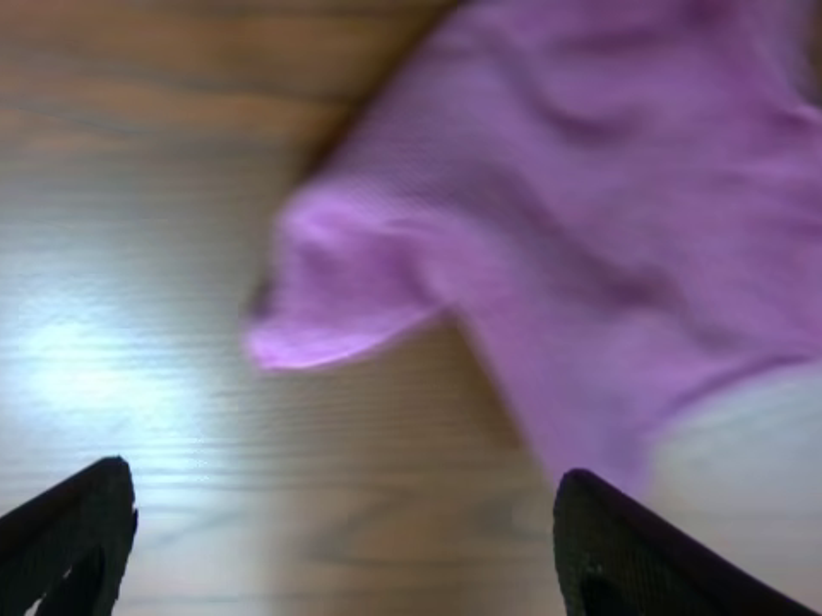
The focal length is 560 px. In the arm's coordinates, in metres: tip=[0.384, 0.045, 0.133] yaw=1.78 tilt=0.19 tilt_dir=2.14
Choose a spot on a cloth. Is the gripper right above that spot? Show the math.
Cloth: at (589, 190)
Where the gripper would land: (282, 272)
Error right in the image ≈ 0.134 m
Error up in the image ≈ 0.029 m
Image right, in the arm's axes = (cos(yaw), sin(yaw)) = (cos(1.78), sin(1.78)) = (-0.208, 0.978)
Image up, in the arm's axes = (-sin(yaw), cos(yaw)) = (-0.978, -0.208)
Move = error right × image right + error up × image up = 0.134 × (-0.208, 0.978) + 0.029 × (-0.978, -0.208) = (-0.056, 0.125) m
Target = tip + move = (0.384, 0.045) + (-0.056, 0.125) = (0.328, 0.170) m
Distance to move = √((-0.056)² + 0.125²) = 0.137 m
Lined up (within 0.02 m)? 0.137 ≥ 0.02, so no
